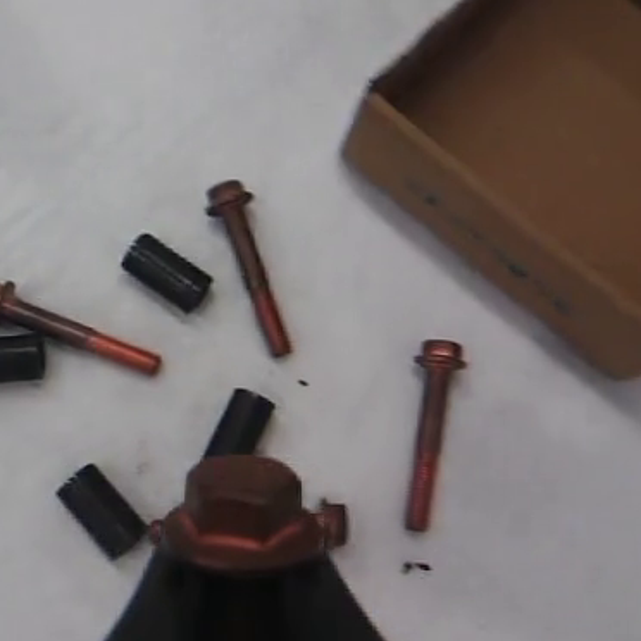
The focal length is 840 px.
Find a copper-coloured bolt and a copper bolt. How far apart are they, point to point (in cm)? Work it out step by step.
Copper-coloured bolt: pixel (440, 359), depth ≈ 32.1 cm
Copper bolt: pixel (230, 199), depth ≈ 32.9 cm
Difference in the image plane ≈ 10.1 cm
Depth difference = 32.9 - 32.1 = 0.8 cm
Total distance = √(difference in the image plane² + depth difference²) = √(10.1² + 0.8²) = 10.1 cm
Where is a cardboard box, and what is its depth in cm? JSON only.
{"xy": [578, 126], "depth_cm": 35.4}
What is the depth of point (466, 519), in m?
0.328
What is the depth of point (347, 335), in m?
0.338
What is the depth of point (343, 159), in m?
0.349
